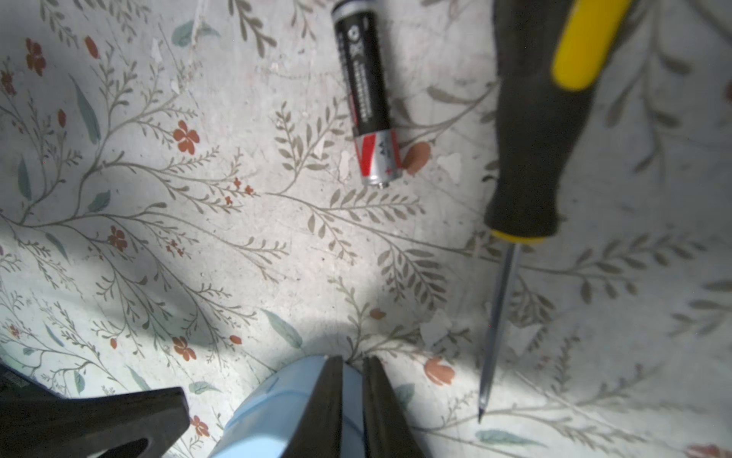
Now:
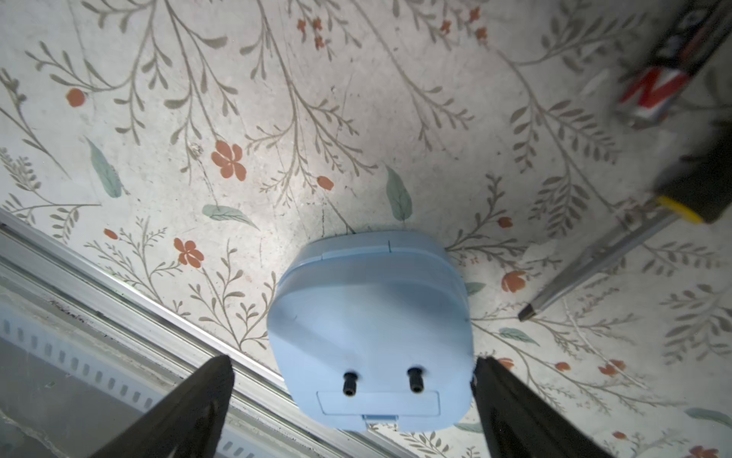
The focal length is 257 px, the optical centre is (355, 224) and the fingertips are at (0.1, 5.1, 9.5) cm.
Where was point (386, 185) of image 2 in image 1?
[270, 324]
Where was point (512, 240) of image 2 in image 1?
[399, 328]
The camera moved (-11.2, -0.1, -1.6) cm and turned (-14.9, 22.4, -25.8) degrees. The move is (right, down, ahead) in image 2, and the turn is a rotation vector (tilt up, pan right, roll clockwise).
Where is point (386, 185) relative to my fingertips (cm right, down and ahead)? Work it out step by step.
Same point in image 1: (270, 324)
Lens distortion: small
With the camera's turn undone = (270, 324) rotated by (14.9, -22.4, 25.8) degrees = (114, 189)
Parallax in x = 114 - 386 = -272 px
Pixels from centre = 114 - 355 = -241 px
Depth = (focal length * move right - pixels from centre * move ahead) / parallax = (257 * (-11.2) - (-241) * (-1.6)) / (-272) = (-2878.4 - 385.6) / (-272) = -3264 / (-272) = 12.0 cm
Right of the camera = (x - centre x) * depth / focal length = (386 - 355) * 12.0 / 257 = 1.4 cm
Down from the camera = (y - centre y) * depth / focal length = (185 - 224) * 12.0 / 257 = -1.8 cm
From the fingertips = (right, down, depth) - fingertips = (1.4, -1.8, 12.0) - (0.1, 5.1, 9.5) = (1.3, -6.9, 2.5) cm
Would the fingertips close on that exact spot? no
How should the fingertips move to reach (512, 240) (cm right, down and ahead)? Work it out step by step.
Same point in image 1: (399, 328)
Lens distortion: small
With the camera's turn undone = (399, 328) rotated by (14.9, -22.4, 25.8) degrees = (266, 246)
Parallax in x = 266 - 512 = -246 px
Pixels from centre = 266 - 355 = -89 px
Depth = (focal length * move right - pixels from centre * move ahead) / parallax = (257 * (-11.2) - (-89) * (-1.6)) / (-246) = (-2878.4 - 142.4) / (-246) = -3020.8 / (-246) = 12.3 cm
Right of the camera = (x - centre x) * depth / focal length = (512 - 355) * 12.3 / 257 = 7.5 cm
Down from the camera = (y - centre y) * depth / focal length = (240 - 224) * 12.3 / 257 = 0.8 cm
From the fingertips = (right, down, depth) - fingertips = (7.5, 0.8, 12.3) - (0.1, 5.1, 9.5) = (7.4, -4.3, 2.8) cm
Would the fingertips close on that exact spot? no
